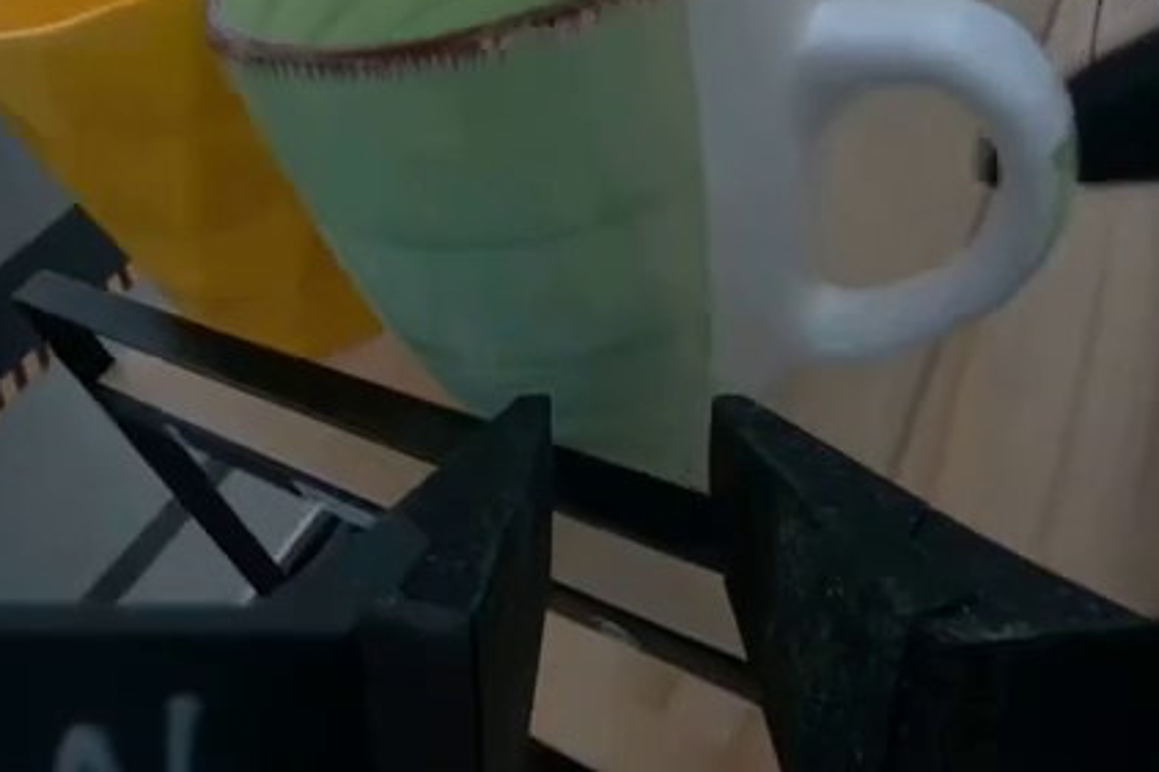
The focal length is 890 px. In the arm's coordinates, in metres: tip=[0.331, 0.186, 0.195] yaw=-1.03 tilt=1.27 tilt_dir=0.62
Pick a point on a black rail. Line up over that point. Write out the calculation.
Black rail: at (229, 380)
Where the gripper would land: below the picture
Error right in the picture ≈ -0.081 m
Error up in the picture ≈ 0.048 m
Picture right, in the arm's axes = (cos(yaw), sin(yaw)) = (cos(-1.03), sin(-1.03)) = (0.515, -0.857)
Picture up, in the arm's axes = (-sin(yaw), cos(yaw)) = (0.857, 0.515)
Move = error right * picture right + error up * picture up = -0.081 * (0.515, -0.857) + 0.048 * (0.857, 0.515) = (-0.001, 0.094) m
New position = tip + move = (0.331, 0.186) + (-0.001, 0.094) = (0.330, 0.280) m
Distance to move = sqrt((-0.001)^2 + 0.094^2) = 0.094 m
Lined up before moving (within 0.02 m)? 0.094 >= 0.02, so no
